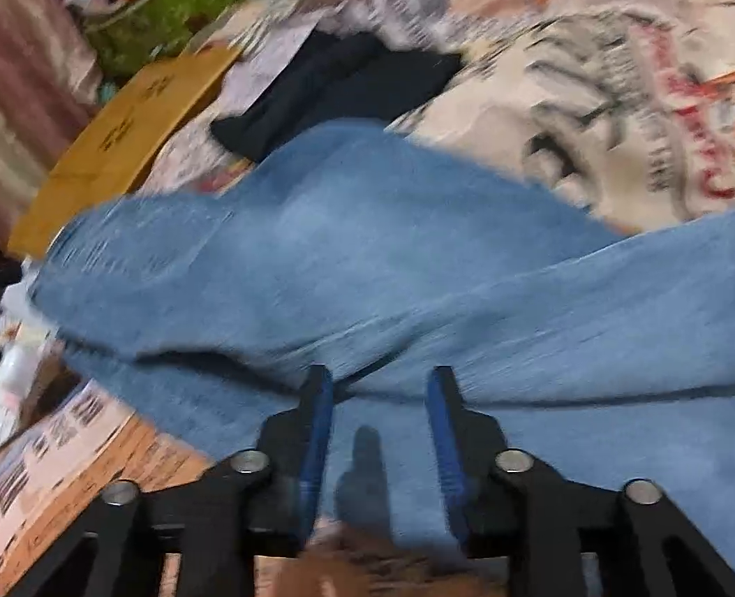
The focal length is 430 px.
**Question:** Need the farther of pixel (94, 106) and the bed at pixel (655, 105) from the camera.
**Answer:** Pixel (94, 106)

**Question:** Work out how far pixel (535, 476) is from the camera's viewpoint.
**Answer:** ~7.2 cm

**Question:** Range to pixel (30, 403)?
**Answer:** ~34.9 cm

